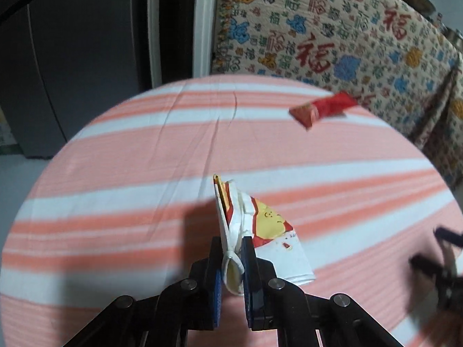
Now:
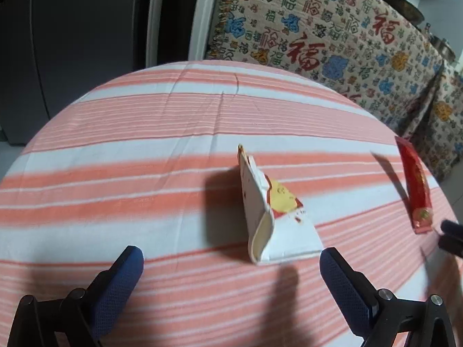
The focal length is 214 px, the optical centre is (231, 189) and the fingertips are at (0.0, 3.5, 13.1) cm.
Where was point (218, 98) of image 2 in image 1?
[213, 127]
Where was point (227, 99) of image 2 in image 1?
[222, 127]
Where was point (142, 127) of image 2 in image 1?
[134, 169]
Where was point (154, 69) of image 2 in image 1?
[150, 94]
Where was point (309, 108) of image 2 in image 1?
[314, 127]
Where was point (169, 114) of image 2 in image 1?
[160, 152]
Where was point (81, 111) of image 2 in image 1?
[78, 151]
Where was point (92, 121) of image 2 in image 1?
[88, 163]
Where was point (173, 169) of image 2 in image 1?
[160, 219]
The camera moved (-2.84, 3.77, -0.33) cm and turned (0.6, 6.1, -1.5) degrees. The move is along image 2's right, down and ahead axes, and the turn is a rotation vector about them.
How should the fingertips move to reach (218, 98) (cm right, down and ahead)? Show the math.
In image 1: (213, 127)
Lens distortion: too large to triangulate
Depth ≈ 23.3 cm
Right of the camera ≈ -1.5 cm
Down from the camera ≈ -10.6 cm
From the fingertips = (right, down, depth) − fingertips = (-1.5, -10.6, 23.3) − (0.0, 3.5, 13.1) = (-1.5, -14.1, 10.2) cm
Between the fingers? no
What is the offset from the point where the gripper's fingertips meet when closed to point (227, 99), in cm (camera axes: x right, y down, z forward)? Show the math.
In image 1: (222, 127)
Lens distortion: too large to triangulate
Depth ≈ 23.6 cm
Right of the camera ≈ -0.5 cm
Down from the camera ≈ -10.6 cm
From the fingertips = (right, down, depth) − fingertips = (-0.5, -10.6, 23.6) − (0.0, 3.5, 13.1) = (-0.5, -14.1, 10.5) cm
Between the fingers? no
